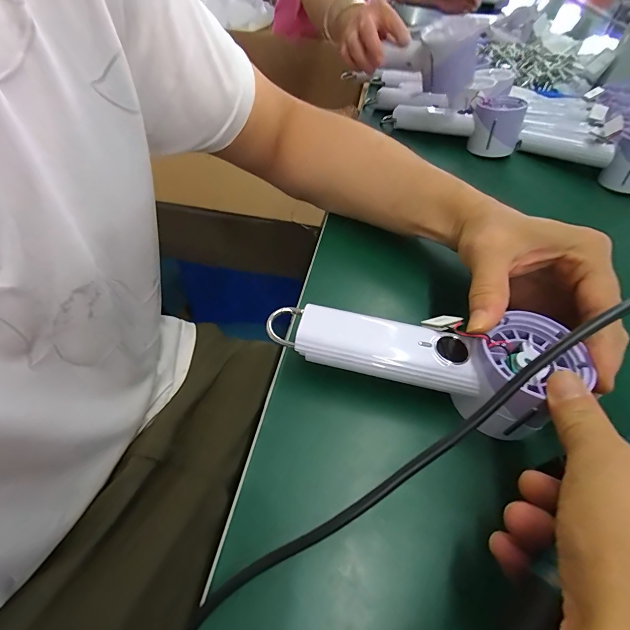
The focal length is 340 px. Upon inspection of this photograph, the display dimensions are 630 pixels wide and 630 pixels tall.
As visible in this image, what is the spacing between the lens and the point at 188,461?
0.34m

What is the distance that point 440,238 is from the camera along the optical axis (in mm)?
300

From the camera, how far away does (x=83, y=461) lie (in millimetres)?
259

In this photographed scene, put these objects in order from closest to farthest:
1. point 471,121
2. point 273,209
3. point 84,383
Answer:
point 84,383, point 471,121, point 273,209

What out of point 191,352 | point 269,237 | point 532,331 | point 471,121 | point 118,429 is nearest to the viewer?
point 532,331

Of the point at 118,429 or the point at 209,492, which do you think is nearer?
the point at 118,429

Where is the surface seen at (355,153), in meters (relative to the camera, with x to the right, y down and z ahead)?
(0.039, -0.156, 0.333)

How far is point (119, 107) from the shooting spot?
23.6cm

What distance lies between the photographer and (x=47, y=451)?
226 millimetres

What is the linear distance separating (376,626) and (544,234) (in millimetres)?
250

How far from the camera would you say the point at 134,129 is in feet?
0.83

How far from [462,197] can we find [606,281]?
11.6 centimetres

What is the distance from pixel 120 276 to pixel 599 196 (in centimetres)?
57.7

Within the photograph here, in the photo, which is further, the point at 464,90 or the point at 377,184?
the point at 464,90

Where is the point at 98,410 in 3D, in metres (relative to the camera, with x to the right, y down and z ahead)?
(-0.173, 0.077, 0.276)

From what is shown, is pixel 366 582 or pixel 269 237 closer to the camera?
pixel 366 582

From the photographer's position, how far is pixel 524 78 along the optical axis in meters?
0.64

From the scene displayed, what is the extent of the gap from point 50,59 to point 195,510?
1.164 ft

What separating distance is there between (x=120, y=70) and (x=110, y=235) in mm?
111

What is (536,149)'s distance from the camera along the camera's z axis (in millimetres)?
500

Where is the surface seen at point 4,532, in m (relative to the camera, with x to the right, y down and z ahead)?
(-0.188, 0.131, 0.208)

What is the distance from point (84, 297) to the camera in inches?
9.57

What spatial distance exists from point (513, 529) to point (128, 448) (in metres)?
0.31
